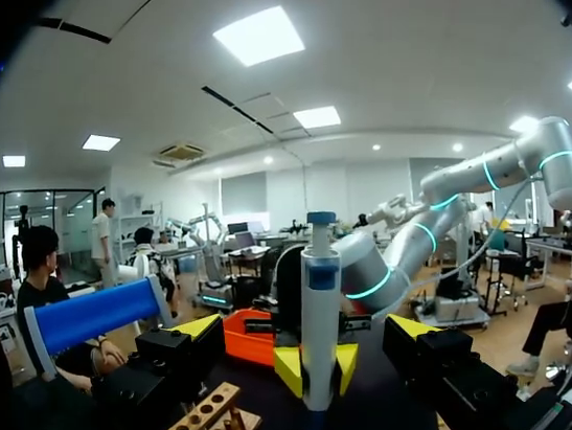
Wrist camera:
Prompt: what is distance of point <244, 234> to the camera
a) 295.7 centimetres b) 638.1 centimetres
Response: a

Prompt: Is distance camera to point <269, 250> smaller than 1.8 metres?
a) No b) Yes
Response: a

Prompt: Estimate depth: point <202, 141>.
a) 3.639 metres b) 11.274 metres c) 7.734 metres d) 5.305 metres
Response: a

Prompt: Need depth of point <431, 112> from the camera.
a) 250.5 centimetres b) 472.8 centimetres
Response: a

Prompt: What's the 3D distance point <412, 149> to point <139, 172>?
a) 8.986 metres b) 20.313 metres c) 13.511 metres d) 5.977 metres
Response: d

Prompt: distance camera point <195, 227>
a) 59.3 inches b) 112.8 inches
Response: b

